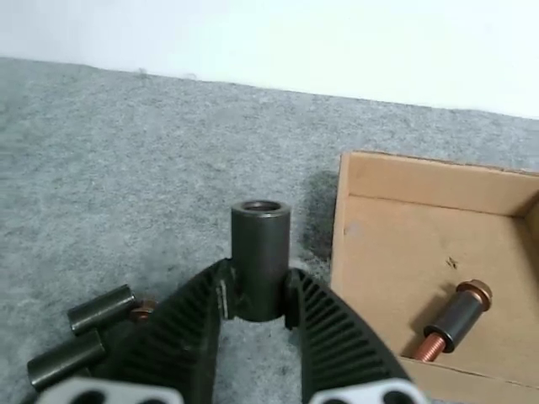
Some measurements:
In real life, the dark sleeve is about 40 mm long.
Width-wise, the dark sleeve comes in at 19 mm.
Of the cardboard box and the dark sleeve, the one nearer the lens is the dark sleeve.
